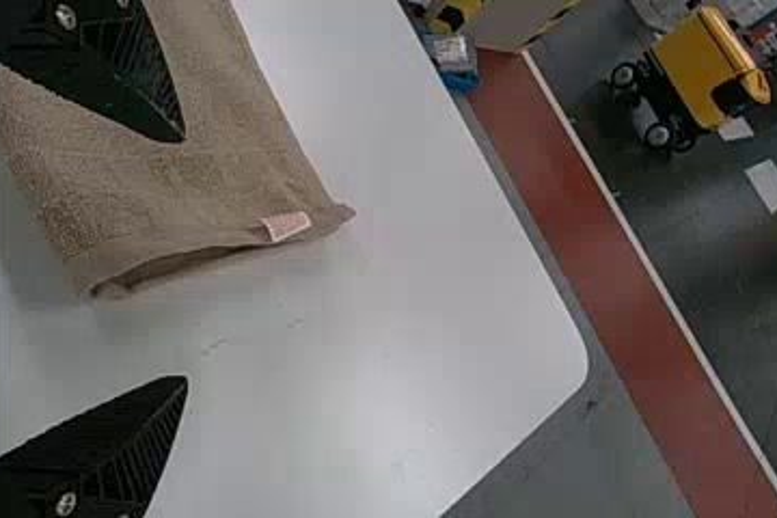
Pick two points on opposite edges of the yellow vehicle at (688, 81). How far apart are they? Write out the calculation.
Real size ≈ 73.2 cm
Opposite edges: (663, 37), (715, 127)
Size in pixels = √((715 - 663)² + (127 - 37)²) = 104 px
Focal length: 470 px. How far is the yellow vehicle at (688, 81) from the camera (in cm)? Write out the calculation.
Distance from the camera = focal length · real size / size in pixels = 470 · 73.2 / 104 = 330.8 cm
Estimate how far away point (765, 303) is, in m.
3.504
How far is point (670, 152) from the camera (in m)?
3.753
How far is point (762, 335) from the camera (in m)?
3.200
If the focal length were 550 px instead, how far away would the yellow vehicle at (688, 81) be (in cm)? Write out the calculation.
Distance from the camera = focal length · real size / size in pixels = 550 · 73.2 / 104 = 387.1 cm
